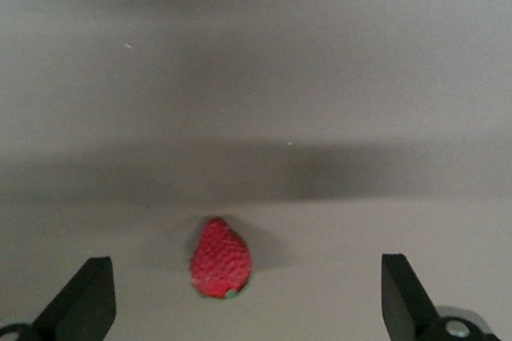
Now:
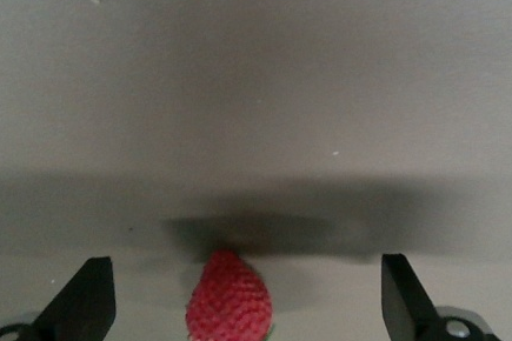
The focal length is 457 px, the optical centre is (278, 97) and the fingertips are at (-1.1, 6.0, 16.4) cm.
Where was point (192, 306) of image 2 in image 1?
[193, 256]
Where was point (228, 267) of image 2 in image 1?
[219, 230]
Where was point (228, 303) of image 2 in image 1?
[219, 253]
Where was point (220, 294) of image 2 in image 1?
[213, 247]
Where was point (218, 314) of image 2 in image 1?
[212, 260]
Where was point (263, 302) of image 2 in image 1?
[244, 253]
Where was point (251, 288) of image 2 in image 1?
[235, 244]
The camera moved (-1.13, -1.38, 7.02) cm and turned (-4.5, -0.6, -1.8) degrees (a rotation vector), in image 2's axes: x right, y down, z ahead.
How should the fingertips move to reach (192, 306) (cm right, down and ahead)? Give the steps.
In image 1: (193, 256)
Lens distortion: small
Corrected for the turn = (193, 256) rotated by (4.5, 0.6, 1.8) degrees = (196, 214)
Parallax in y = 214 - 306 = -92 px
Pixels from centre = 214 - 97 = 117 px
Depth = (focal length · move down - pixels from centre · move ahead) / parallax = (457 · (-1.38) - 117 · 7.02) / (-92) = (-630.66 - 821.34) / (-92) = -1452 / (-92) = 15.8 cm
Right of the camera = (x - centre x) · depth / focal length = (192 - 278) · 15.8 / 457 = -3.0 cm
Down from the camera = (y - centre y) · depth / focal length = (306 - 97) · 15.8 / 457 = 7.2 cm
From the fingertips = (right, down, depth) - fingertips = (-3.0, 7.2, 15.8) - (-1.1, 6.0, 16.4) = (-1.9, 1.2, -0.6) cm
If I closed now, would that point be between the fingertips? maybe
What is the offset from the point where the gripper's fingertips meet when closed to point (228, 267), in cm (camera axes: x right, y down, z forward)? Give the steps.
In image 1: (219, 230)
Lens distortion: small
Corrected for the turn = (219, 230) rotated by (4.5, 0.6, 1.8) degrees = (221, 190)
Parallax in y = 190 - 267 = -77 px
Pixels from centre = 190 - 97 = 93 px
Depth = (focal length · move down - pixels from centre · move ahead) / parallax = (457 · (-1.38) - 93 · 7.02) / (-77) = (-630.66 - 652.86) / (-77) = -1283.52 / (-77) = 16.7 cm
Right of the camera = (x - centre x) · depth / focal length = (228 - 278) · 16.7 / 457 = -1.8 cm
Down from the camera = (y - centre y) · depth / focal length = (267 - 97) · 16.7 / 457 = 6.2 cm
From the fingertips = (right, down, depth) - fingertips = (-1.8, 6.2, 16.7) - (-1.1, 6.0, 16.4) = (-0.7, 0.2, 0.3) cm
If I closed now, would that point be between the fingertips? yes
